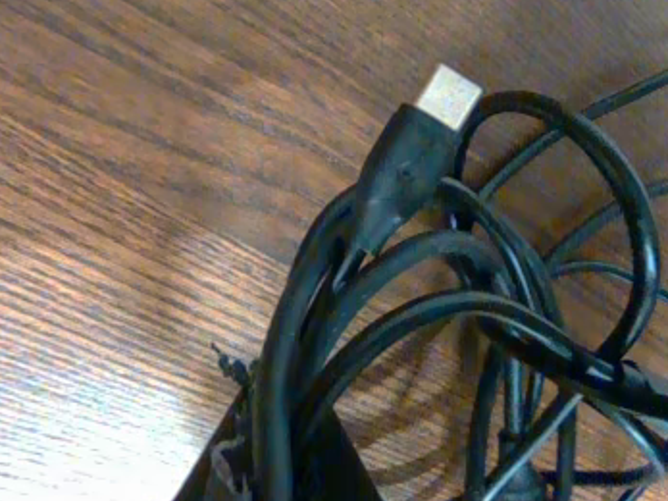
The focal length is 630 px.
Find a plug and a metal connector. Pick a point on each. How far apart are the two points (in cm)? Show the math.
Plug: at (407, 164), depth ≈ 8.7 cm
Metal connector: at (451, 95), depth ≈ 8.9 cm
Difference across the image ≈ 1.2 cm
Depth difference = 8.9 - 8.7 = 0.2 cm
Straight-line distance = √(difference across the image² + depth difference²) = √(1.2² + 0.2²) = 1.2 cm
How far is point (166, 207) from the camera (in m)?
0.11
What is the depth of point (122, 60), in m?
0.10
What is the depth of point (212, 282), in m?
0.12
